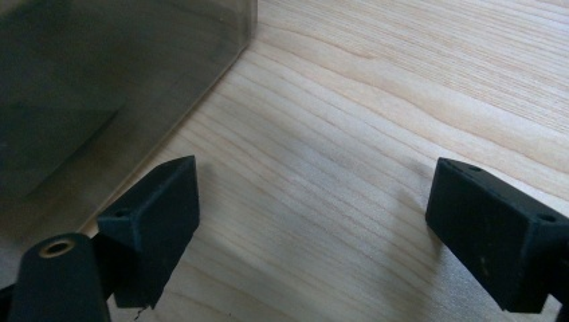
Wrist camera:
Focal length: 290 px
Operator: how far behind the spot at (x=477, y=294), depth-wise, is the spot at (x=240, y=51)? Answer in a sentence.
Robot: The spot at (x=240, y=51) sits deeper in the scene than the spot at (x=477, y=294), by 4.7 centimeters.
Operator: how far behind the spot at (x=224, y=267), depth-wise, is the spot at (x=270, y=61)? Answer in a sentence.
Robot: The spot at (x=270, y=61) sits deeper in the scene than the spot at (x=224, y=267), by 4.2 centimeters.
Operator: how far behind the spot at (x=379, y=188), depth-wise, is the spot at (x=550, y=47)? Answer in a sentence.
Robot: The spot at (x=550, y=47) sits deeper in the scene than the spot at (x=379, y=188), by 3.3 centimeters.
